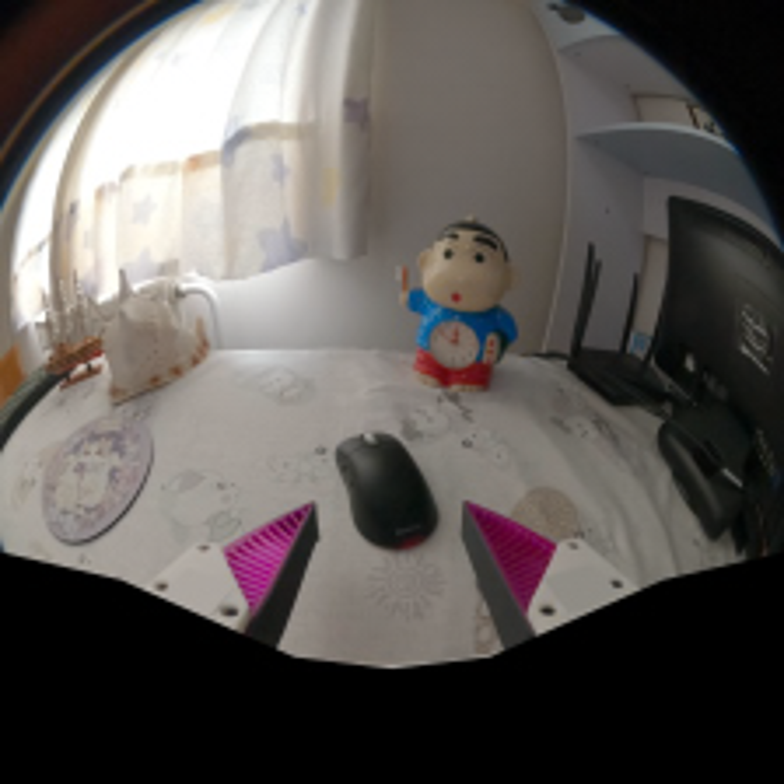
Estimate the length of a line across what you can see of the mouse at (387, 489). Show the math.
Real span ≈ 5.9 cm
Endpoints: (352, 500), (422, 480)
Span in the image = √((422 − 352)² + (500 − 480)²) = 73 px
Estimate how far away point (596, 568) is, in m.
0.073
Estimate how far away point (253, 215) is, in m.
0.461
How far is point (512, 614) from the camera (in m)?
0.068
